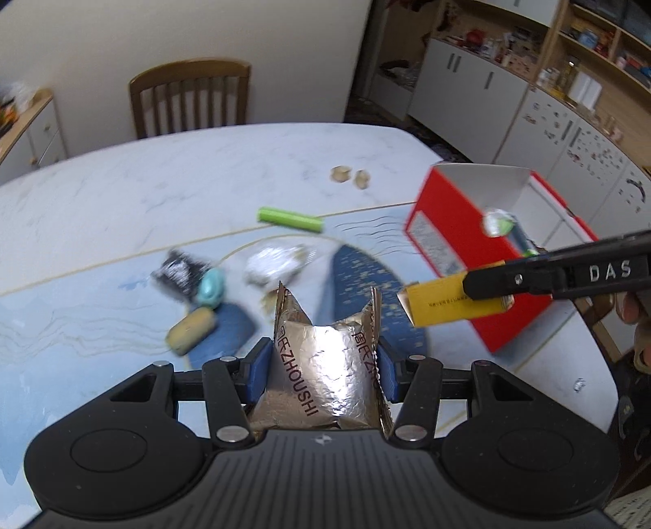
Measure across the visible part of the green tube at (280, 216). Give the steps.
Actual size ≈ 8.1 cm
Edges: (258, 212), (322, 225)
Apparent size = sqrt((322 - 258)^2 + (225 - 212)^2) = 65 px
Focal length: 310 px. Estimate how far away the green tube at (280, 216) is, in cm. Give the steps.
Distance = focal length * actual size / apparent size = 310 * 8.1 / 65 = 38.6 cm
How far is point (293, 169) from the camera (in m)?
0.47
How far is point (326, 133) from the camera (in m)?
0.57
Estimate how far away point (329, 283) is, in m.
0.33
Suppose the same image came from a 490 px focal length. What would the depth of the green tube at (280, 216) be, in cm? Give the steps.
Distance = focal length * actual size / apparent size = 490 * 8.1 / 65 = 61.1 cm
